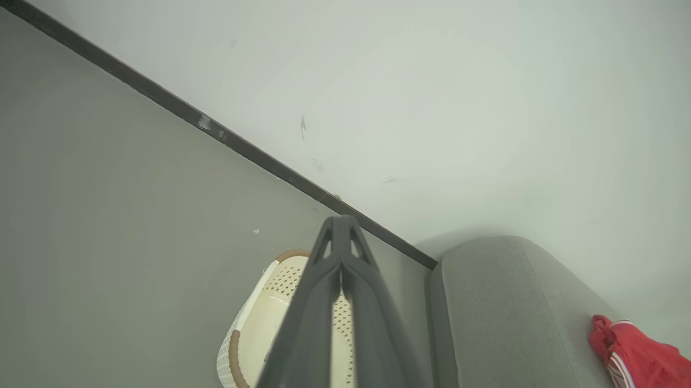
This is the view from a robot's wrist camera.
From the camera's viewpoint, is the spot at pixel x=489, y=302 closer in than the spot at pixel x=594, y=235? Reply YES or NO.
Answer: YES.
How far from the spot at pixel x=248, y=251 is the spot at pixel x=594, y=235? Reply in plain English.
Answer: I get 88.2cm.
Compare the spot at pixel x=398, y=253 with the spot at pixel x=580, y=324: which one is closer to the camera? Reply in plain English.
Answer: That would be the spot at pixel x=580, y=324.
